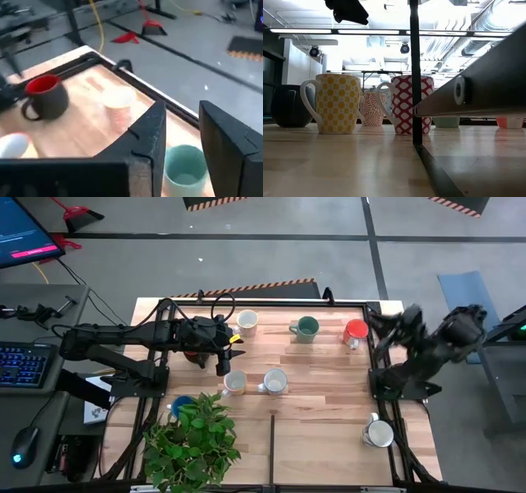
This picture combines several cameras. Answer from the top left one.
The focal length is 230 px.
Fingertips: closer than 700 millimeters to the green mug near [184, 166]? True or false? true
